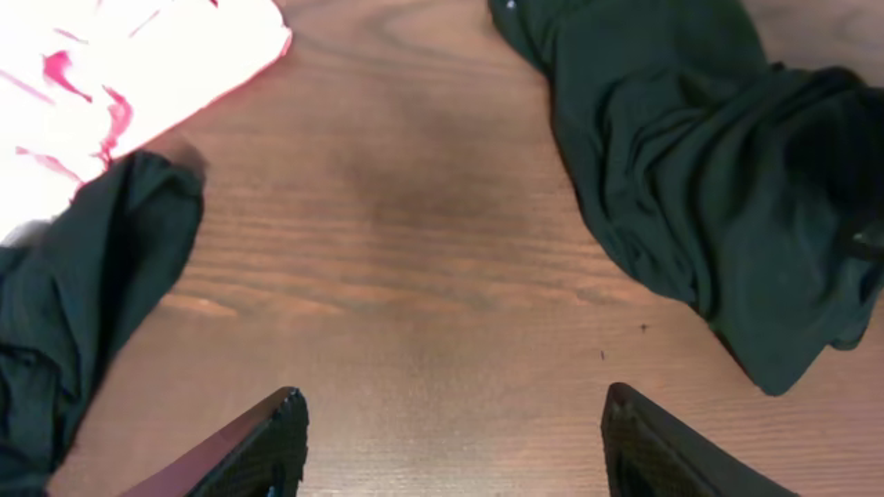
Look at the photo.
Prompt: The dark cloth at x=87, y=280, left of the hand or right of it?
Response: Left

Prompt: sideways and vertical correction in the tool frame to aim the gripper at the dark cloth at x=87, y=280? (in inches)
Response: Left: 7.9 inches, then down: 2.1 inches

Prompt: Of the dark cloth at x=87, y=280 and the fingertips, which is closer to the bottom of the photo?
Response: The fingertips

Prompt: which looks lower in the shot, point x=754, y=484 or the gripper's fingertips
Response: Point x=754, y=484

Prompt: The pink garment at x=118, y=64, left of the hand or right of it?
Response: Left

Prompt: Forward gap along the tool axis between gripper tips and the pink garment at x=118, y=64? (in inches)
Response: 12.0 inches

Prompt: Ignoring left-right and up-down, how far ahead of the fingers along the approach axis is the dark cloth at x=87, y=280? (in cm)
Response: 14.6 centimeters

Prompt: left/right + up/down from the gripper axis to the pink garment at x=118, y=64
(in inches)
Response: Left: 10.1 inches, then up: 1.9 inches

